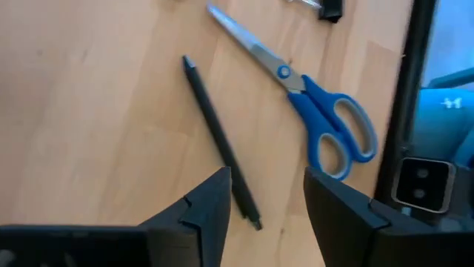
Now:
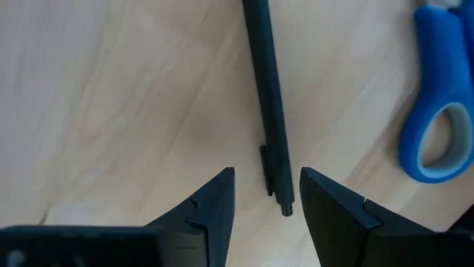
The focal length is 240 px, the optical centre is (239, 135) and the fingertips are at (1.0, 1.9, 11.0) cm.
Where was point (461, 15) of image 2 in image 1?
[308, 94]
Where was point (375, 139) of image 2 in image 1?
[296, 166]
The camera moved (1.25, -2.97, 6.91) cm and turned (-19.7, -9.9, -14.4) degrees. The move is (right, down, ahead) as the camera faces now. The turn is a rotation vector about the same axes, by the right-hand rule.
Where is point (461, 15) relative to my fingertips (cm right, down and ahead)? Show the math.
Match in image 1: (308, 94)
Lens distortion: small
With the camera's turn undone = (308, 94) rotated by (19.7, 9.9, 14.4) degrees = (389, 23)
Shift in x = 389 - 461 = -72 px
Pixels from centre = 389 - 239 = 150 px
Depth = (focal length * move right - pixels from centre * move ahead) / shift = (240 * 1.25 - 150 * 6.91) / (-72) = (300 - 1036.5) / (-72) = -736.5 / (-72) = 10.2 cm
Right of the camera = (x - centre x) * depth / focal length = (461 - 239) * 10.2 / 240 = 9.4 cm
Down from the camera = (y - centre y) * depth / focal length = (15 - 135) * 10.2 / 240 = -5.1 cm
From the fingertips = (right, down, depth) - fingertips = (9.4, -5.1, 10.2) - (1.0, 1.9, 11.0) = (8.4, -7.0, -0.8) cm
Would the fingertips close on that exact spot? no
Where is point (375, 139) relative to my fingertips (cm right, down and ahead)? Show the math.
Match in image 1: (296, 166)
Lens distortion: small
With the camera's turn undone = (296, 166) rotated by (19.7, 9.9, 14.4) degrees = (343, 102)
Shift in y = 102 - 139 = -37 px
Pixels from centre = 102 - 135 = -33 px
Depth = (focal length * move down - pixels from centre * move ahead) / shift = (240 * (-2.97) - (-33) * 6.91) / (-37) = (-712.8 - (-228.03)) / (-37) = -484.77 / (-37) = 13.1 cm
Right of the camera = (x - centre x) * depth / focal length = (375 - 239) * 13.1 / 240 = 7.4 cm
Down from the camera = (y - centre y) * depth / focal length = (139 - 135) * 13.1 / 240 = 0.2 cm
From the fingertips = (right, down, depth) - fingertips = (7.4, 0.2, 13.1) - (1.0, 1.9, 11.0) = (6.4, -1.7, 2.1) cm
Would the fingertips close on that exact spot? no
